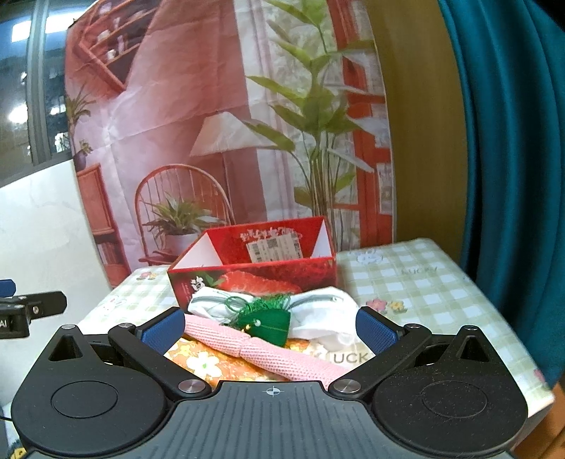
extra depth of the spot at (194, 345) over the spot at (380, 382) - 25.4cm
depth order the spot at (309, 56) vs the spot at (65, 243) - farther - the spot at (65, 243)
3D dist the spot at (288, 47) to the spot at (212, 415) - 83.8cm
